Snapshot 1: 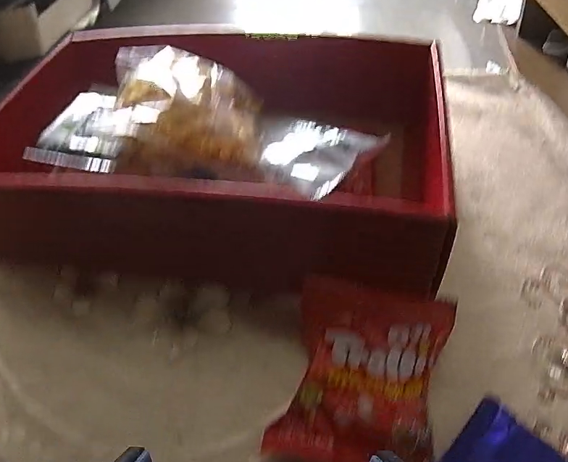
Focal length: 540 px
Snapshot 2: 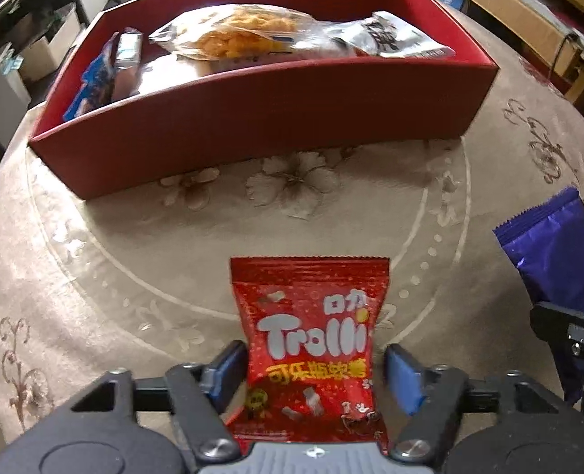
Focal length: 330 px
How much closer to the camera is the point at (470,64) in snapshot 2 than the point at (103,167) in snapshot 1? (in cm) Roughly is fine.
12 cm
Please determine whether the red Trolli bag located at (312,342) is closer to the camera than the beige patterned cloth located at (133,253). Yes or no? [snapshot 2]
Yes
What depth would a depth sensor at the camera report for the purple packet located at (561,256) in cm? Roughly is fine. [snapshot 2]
Around 12 cm
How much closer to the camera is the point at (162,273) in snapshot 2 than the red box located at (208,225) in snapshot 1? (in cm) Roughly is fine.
8 cm
